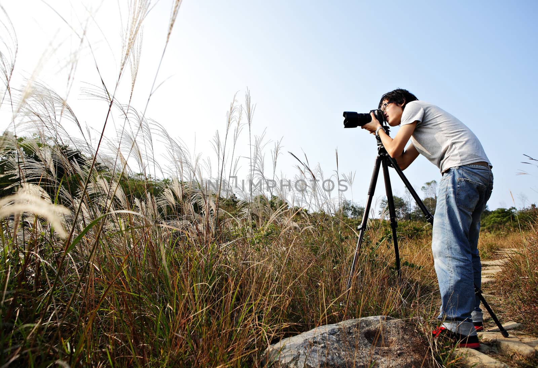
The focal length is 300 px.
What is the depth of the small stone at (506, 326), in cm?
243.8
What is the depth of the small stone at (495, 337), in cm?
218.6
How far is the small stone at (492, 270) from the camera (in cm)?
434.8
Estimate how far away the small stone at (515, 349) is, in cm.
195.5
